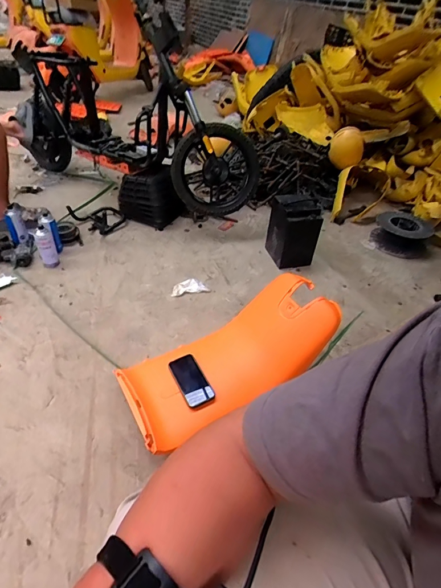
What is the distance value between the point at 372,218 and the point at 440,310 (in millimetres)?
1764

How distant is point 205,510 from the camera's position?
0.290 m

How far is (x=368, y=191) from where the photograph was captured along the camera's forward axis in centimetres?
198.9

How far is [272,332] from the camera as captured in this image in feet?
3.514

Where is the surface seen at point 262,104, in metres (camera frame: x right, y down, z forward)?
(0.238, -1.063, 1.975)

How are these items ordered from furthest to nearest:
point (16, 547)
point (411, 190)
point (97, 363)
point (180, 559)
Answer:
point (411, 190), point (97, 363), point (16, 547), point (180, 559)

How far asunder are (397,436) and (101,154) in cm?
174.0

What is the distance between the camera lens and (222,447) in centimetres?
31.6

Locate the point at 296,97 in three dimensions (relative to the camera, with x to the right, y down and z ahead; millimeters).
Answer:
(437, -1128, 2023)

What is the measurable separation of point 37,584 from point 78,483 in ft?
0.632

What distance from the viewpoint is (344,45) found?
6.238 ft

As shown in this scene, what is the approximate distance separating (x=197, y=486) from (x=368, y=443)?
145mm

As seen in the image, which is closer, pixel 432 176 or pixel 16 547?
pixel 16 547

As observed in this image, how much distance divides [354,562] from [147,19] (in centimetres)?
159.8

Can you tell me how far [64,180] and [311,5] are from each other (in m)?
1.876

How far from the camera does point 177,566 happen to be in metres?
0.264

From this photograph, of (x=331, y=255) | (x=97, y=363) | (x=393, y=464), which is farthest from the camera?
(x=331, y=255)

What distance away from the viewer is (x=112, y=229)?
5.563 feet

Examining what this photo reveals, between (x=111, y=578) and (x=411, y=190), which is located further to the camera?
(x=411, y=190)

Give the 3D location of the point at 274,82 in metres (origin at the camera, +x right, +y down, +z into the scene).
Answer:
(0.321, -1.261, 2.097)

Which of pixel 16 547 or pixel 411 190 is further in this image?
pixel 411 190

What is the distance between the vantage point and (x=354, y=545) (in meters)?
0.366

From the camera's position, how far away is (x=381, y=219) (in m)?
1.774
